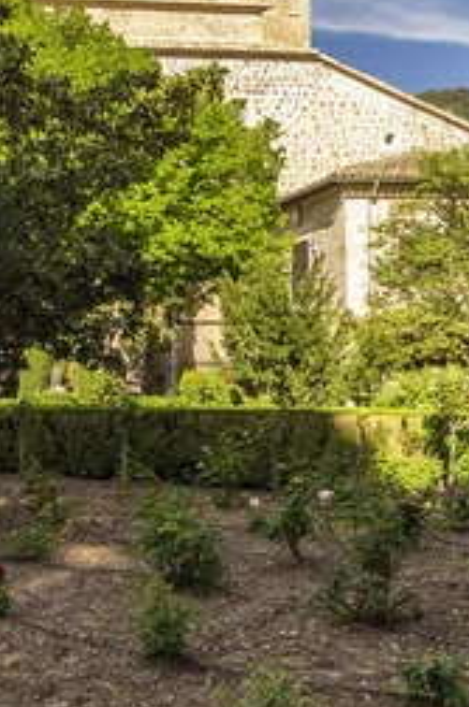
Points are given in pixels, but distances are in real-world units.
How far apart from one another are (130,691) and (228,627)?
133 centimetres

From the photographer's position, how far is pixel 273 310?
20890mm

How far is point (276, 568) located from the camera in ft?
29.5

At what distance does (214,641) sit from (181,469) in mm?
8237

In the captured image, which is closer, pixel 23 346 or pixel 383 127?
pixel 23 346

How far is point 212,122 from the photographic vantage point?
28.9 metres

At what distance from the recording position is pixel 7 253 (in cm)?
1030

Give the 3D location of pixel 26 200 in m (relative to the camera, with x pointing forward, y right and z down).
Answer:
(10.23, -1.80, -1.32)

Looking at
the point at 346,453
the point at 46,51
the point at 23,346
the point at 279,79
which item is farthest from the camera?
the point at 279,79

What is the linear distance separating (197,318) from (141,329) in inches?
927

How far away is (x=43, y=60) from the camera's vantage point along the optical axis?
2700 cm

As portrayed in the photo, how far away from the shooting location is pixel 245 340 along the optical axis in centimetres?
2143

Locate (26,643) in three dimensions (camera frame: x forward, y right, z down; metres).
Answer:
(6.69, -1.18, 1.64)

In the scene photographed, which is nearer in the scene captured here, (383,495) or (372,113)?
(383,495)

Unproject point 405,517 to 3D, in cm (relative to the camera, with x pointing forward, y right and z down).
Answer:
(878, 124, 120)

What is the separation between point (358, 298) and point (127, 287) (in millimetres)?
17706

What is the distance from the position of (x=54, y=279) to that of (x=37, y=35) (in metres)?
18.7

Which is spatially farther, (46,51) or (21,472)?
(46,51)

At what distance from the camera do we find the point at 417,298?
2668 cm

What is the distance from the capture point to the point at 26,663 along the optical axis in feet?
20.8

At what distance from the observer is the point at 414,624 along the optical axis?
7.35m

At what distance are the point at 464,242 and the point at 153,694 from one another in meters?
21.7

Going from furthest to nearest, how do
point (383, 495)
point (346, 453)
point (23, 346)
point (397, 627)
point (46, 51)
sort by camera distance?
1. point (46, 51)
2. point (346, 453)
3. point (23, 346)
4. point (383, 495)
5. point (397, 627)
